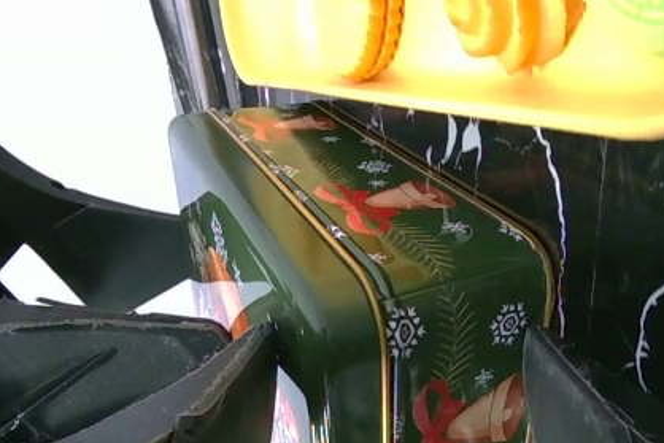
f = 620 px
Compared with the jaws, the yellow tray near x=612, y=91 is off to the right.
Looking down the gripper's axis, the fingertips are behind the orange cookie near x=512, y=0 by 3 centimetres.
Taken left-right from the claw, the orange cookie near x=512, y=0 is located 2 centimetres right.
